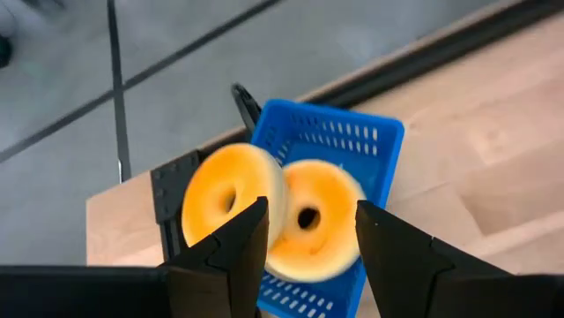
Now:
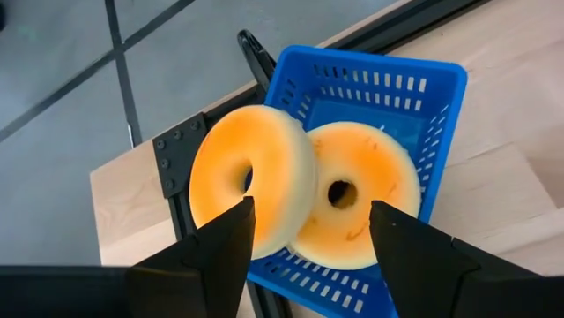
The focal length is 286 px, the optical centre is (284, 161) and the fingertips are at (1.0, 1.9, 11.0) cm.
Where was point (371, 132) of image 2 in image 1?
[331, 168]
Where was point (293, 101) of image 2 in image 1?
[274, 142]
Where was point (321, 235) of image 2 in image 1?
[290, 251]
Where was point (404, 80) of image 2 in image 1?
[361, 130]
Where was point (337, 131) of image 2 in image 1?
[304, 166]
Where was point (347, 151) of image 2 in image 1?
[313, 183]
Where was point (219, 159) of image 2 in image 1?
[210, 187]
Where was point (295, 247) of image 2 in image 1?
[268, 262]
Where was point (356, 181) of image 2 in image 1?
[319, 207]
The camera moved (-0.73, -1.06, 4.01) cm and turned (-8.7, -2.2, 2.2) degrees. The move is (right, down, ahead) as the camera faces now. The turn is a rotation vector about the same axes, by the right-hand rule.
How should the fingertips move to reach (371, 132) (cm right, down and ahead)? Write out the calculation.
Same point in image 1: (331, 168)
Lens distortion: small
Corrected for the turn = (331, 168) rotated by (8.7, 2.2, -2.2) degrees = (342, 122)
Parallax in x = 342 - 371 = -29 px
Pixels from centre = 342 - 284 = 58 px
Depth = (focal length · move right - pixels from centre · move ahead) / parallax = (286 · (-0.73) - 58 · 4.01) / (-29) = (-208.78 - 232.58) / (-29) = -441.36 / (-29) = 15.2 cm
Right of the camera = (x - centre x) · depth / focal length = (371 - 284) · 15.2 / 286 = 4.6 cm
Down from the camera = (y - centre y) · depth / focal length = (132 - 161) · 15.2 / 286 = -1.5 cm
From the fingertips = (right, down, depth) - fingertips = (4.6, -1.5, 15.2) - (1.0, 1.9, 11.0) = (3.6, -3.4, 4.2) cm
Is that point where the fingertips would close? no
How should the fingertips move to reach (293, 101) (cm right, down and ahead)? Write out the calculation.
Same point in image 1: (274, 142)
Lens distortion: small
Corrected for the turn = (274, 142) rotated by (8.7, 2.2, -2.2) degrees = (283, 98)
Parallax in x = 283 - 293 = -10 px
Pixels from centre = 283 - 284 = -1 px
Depth = (focal length · move right - pixels from centre · move ahead) / parallax = (286 · (-0.73) - (-1) · 4.01) / (-10) = (-208.78 - (-4.01)) / (-10) = -204.77 / (-10) = 20.5 cm
Right of the camera = (x - centre x) · depth / focal length = (293 - 284) · 20.5 / 286 = 0.6 cm
Down from the camera = (y - centre y) · depth / focal length = (101 - 161) · 20.5 / 286 = -4.3 cm
From the fingertips = (right, down, depth) - fingertips = (0.6, -4.3, 20.5) - (1.0, 1.9, 11.0) = (-0.4, -6.2, 9.5) cm
Is that point where the fingertips would close? no
